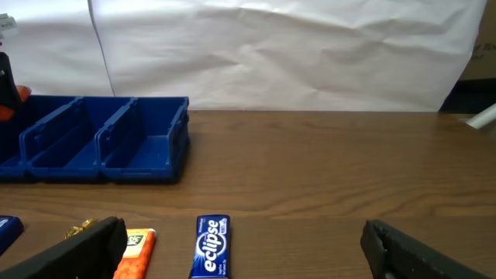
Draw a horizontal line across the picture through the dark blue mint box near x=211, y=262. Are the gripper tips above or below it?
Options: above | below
above
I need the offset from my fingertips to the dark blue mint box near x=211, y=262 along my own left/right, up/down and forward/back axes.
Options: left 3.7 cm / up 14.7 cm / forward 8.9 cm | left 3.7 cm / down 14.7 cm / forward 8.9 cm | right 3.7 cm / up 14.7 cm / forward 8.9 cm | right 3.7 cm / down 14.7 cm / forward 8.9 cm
left 3.7 cm / down 14.7 cm / forward 8.9 cm
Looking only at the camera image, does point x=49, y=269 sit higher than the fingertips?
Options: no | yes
no
